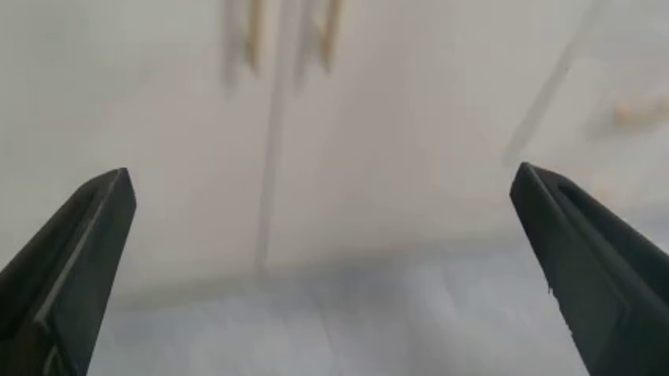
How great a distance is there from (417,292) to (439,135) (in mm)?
407

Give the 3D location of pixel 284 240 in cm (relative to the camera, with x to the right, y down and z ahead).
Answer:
(-8.4, 8.7, 83.9)

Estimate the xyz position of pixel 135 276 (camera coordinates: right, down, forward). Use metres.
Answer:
(-0.311, 0.138, 0.768)

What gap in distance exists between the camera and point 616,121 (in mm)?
921

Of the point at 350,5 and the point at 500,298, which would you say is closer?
the point at 350,5

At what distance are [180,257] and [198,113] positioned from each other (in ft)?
0.925

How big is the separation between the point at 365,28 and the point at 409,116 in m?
0.173

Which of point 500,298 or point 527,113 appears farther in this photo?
point 500,298

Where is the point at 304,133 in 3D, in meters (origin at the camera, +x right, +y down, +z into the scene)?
(-0.040, -0.071, 0.674)

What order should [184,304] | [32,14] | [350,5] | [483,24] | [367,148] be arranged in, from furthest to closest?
[184,304] → [367,148] → [483,24] → [350,5] → [32,14]

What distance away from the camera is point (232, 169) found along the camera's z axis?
0.674 m

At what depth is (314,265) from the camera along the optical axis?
36.57 inches

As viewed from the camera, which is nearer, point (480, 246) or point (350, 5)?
point (350, 5)

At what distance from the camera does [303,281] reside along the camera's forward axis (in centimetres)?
101.0

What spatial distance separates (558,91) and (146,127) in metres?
0.602

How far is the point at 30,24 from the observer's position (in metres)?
0.443

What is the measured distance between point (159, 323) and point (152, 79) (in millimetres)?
524

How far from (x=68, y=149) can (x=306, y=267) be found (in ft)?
1.592

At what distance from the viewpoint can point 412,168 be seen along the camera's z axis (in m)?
0.816

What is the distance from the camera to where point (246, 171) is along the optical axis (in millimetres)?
684

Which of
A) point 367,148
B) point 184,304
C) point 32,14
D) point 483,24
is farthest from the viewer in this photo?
point 184,304

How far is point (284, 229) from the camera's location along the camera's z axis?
812 millimetres

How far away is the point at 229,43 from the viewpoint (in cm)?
53.3
